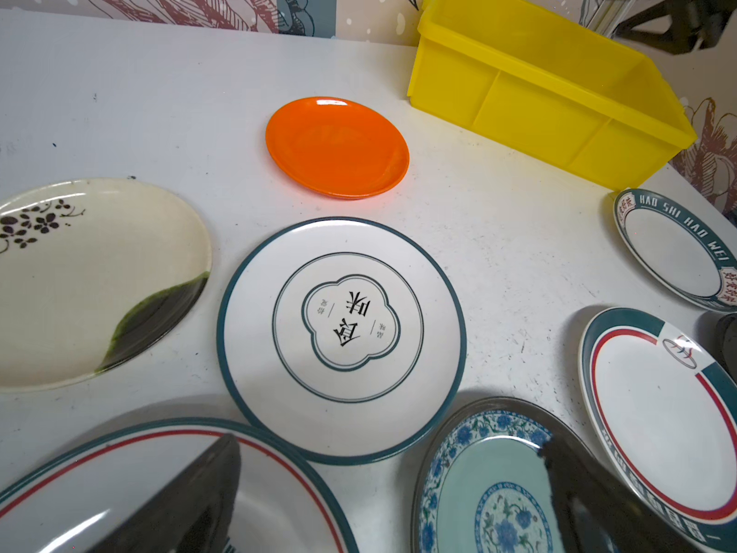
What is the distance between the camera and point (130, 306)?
22.7cm

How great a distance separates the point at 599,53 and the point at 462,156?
34.9cm

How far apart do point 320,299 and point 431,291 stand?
0.095m

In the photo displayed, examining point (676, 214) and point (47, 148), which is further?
point (676, 214)

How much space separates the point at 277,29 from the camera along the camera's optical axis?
467mm

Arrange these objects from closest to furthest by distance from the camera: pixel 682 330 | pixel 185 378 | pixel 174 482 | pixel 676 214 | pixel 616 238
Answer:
pixel 174 482 < pixel 185 378 < pixel 682 330 < pixel 616 238 < pixel 676 214

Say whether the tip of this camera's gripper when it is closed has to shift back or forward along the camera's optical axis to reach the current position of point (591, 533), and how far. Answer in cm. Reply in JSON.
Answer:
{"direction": "back", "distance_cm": 1.9}

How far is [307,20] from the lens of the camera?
0.470 m

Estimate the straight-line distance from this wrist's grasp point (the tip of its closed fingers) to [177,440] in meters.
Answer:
0.142

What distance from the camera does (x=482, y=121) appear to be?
0.416 metres

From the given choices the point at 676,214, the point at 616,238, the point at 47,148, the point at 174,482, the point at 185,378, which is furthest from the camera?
the point at 676,214

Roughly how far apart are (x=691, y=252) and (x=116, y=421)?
630mm

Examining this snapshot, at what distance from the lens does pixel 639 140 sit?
0.370m

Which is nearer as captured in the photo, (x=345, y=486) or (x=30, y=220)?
(x=345, y=486)

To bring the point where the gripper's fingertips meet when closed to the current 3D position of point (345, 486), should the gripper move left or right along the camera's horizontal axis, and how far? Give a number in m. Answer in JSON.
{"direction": "left", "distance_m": 0.021}

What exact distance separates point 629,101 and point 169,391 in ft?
2.296

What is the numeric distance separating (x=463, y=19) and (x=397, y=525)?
0.650 meters

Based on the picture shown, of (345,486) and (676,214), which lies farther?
(676,214)

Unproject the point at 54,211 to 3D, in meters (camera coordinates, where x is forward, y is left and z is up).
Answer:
(0.245, 0.230, 0.045)

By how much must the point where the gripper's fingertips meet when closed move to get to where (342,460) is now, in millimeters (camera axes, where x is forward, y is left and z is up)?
(94, 22, -54)

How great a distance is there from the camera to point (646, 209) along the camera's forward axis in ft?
1.348

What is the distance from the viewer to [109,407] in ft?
0.649

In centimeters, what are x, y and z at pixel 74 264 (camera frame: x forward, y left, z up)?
(23.4, 20.6, 0.8)

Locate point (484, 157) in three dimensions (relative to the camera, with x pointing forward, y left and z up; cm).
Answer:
(40.5, -15.8, 15.0)

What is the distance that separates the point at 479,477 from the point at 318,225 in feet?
0.715

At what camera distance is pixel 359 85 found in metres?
0.432

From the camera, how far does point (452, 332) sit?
0.814 ft
